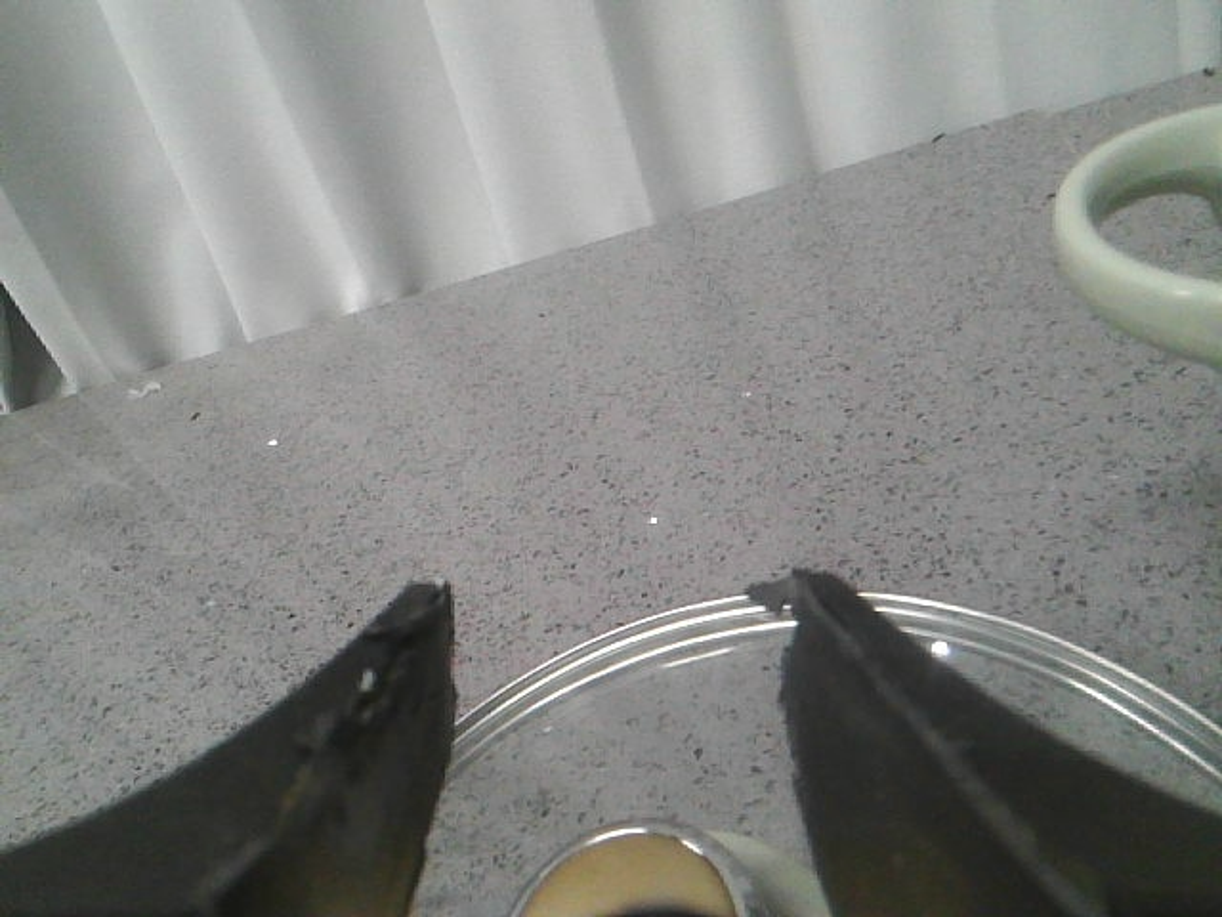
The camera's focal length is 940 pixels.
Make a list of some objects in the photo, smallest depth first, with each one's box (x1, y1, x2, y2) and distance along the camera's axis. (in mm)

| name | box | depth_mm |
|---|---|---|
| clear glass bowl | [414, 594, 1222, 917] | 262 |
| white curtain | [0, 0, 1222, 407] | 574 |

